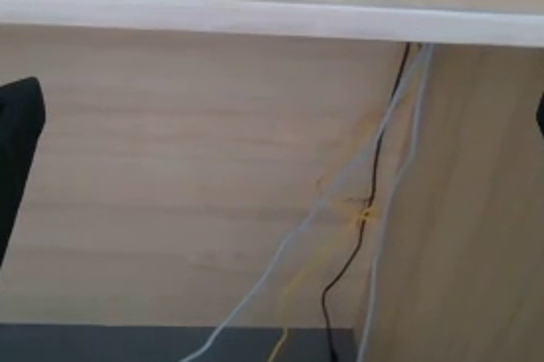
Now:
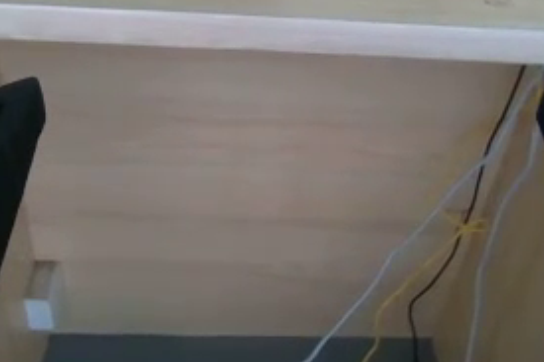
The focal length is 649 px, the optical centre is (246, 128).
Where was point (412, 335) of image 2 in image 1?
[325, 325]
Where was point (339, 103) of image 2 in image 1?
[224, 91]
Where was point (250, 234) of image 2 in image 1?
[154, 222]
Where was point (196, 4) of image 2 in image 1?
out of view
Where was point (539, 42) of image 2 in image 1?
[192, 8]
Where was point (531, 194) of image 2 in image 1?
[413, 182]
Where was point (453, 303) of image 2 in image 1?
[362, 293]
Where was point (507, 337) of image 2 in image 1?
[397, 324]
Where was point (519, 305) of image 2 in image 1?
[405, 292]
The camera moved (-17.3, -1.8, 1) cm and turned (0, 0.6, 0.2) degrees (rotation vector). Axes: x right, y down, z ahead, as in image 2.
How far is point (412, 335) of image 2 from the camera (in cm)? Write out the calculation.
In image 1: (325, 325)
Lens distortion: small
Without the rotation = (325, 325) rotated by (0, -0.6, -0.2) degrees = (319, 324)
Shift in x = 319 - 412 = -93 px
Pixels from centre = 319 - 246 = 73 px
Depth = (focal length * move right - pixels from centre * move ahead) / shift = (649 * (-17.3) - 73 * 1) / (-93) = (-11227.7 - 73) / (-93) = -11300.7 / (-93) = 121.5 cm
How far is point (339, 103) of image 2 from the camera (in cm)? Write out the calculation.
In image 1: (224, 91)
Lens distortion: small
Without the rotation = (224, 91) rotated by (0, -0.6, -0.2) degrees = (217, 91)
Shift in x = 217 - 339 = -122 px
Pixels from centre = 217 - 246 = -29 px
Depth = (focal length * move right - pixels from centre * move ahead) / shift = (649 * (-17.3) - (-29) * 1) / (-122) = (-11227.7 - (-29)) / (-122) = -11198.7 / (-122) = 91.8 cm
